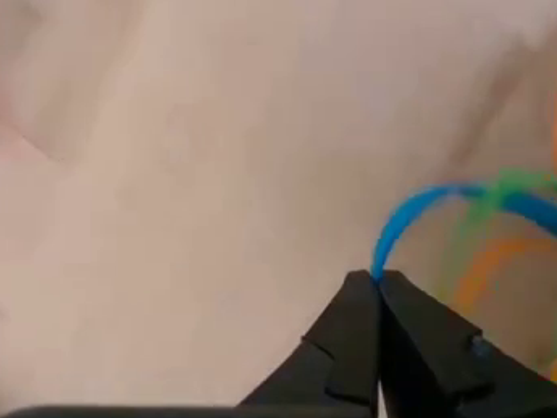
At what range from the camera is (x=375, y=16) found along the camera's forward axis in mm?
124

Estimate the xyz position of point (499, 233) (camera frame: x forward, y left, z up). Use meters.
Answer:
(0.123, -0.054, -0.006)

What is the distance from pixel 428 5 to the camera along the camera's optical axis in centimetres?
11.9

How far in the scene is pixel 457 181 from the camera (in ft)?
0.409

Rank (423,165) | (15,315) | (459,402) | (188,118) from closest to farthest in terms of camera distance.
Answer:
(459,402), (423,165), (188,118), (15,315)

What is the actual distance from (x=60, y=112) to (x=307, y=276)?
0.293 feet

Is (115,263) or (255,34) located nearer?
(255,34)

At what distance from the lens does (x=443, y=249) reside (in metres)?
0.129

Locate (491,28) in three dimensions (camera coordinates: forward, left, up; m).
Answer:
(0.115, -0.049, 0.041)

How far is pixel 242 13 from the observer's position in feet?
0.447

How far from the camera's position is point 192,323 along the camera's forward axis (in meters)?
0.161

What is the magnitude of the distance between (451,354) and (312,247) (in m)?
0.076

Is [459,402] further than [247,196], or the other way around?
[247,196]

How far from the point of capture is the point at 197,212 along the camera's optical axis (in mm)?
153

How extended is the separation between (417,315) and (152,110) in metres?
0.101

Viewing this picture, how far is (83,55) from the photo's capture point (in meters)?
0.156

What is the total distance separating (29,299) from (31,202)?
34mm

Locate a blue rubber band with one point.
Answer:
[528,205]
